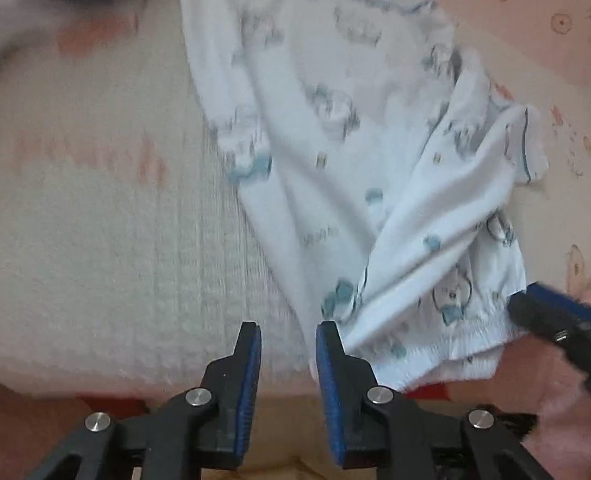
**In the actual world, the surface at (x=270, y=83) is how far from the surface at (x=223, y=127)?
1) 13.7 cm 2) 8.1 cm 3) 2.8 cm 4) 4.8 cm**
4

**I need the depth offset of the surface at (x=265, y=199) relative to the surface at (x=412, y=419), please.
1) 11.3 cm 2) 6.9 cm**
1

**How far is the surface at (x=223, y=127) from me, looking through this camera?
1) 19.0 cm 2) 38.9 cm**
1

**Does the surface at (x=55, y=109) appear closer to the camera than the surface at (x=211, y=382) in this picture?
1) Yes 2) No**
2

